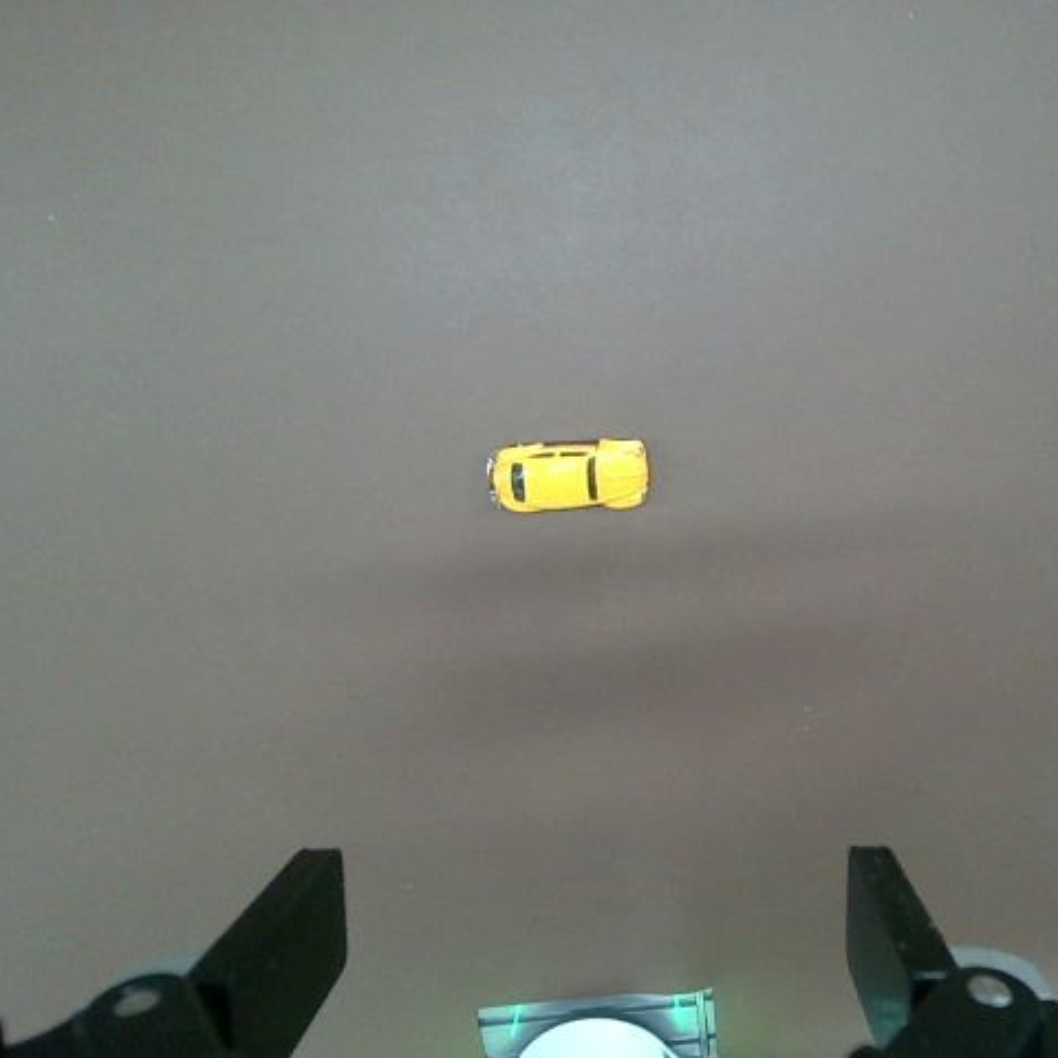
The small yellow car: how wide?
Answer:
0.043 meters.
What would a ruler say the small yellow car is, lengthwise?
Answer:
0.109 meters.
